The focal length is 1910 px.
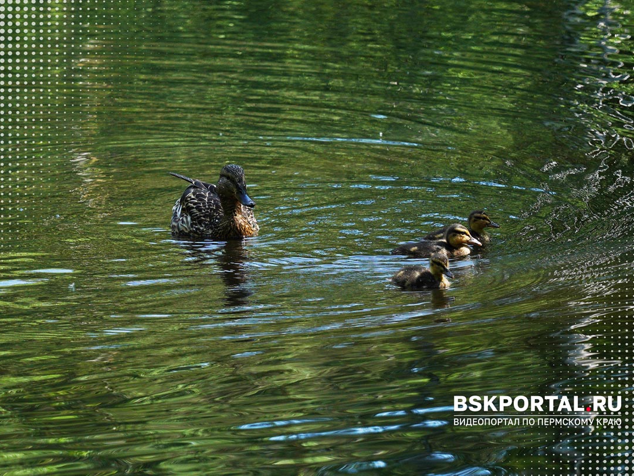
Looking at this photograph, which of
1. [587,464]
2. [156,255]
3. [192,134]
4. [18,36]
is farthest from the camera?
[18,36]

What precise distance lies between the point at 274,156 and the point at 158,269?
720 centimetres

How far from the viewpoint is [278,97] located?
2838cm

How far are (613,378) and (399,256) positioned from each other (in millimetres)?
6037

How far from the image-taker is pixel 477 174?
22.2m

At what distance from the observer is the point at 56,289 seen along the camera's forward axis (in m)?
15.4

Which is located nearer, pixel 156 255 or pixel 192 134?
pixel 156 255

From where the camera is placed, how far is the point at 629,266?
16.0 m

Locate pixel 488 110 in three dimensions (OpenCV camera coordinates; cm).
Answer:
(242, -180, 2686)

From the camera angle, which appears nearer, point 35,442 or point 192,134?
point 35,442

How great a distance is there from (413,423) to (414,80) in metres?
20.1

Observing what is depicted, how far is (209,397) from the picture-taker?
1095cm

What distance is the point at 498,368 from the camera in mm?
11694

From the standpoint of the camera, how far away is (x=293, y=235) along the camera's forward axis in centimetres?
1869

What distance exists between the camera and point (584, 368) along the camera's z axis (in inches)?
465

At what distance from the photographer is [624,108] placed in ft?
87.7

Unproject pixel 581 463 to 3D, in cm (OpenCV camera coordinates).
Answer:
(133, 113, 955)

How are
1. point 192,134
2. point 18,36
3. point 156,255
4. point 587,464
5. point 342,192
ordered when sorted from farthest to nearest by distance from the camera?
point 18,36, point 192,134, point 342,192, point 156,255, point 587,464

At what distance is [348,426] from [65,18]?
2790cm

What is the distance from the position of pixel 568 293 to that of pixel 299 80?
603 inches

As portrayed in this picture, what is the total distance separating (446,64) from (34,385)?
20.5 metres

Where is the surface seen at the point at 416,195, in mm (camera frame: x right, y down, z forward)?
(1092, -469, 20874)

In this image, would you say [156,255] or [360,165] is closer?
[156,255]
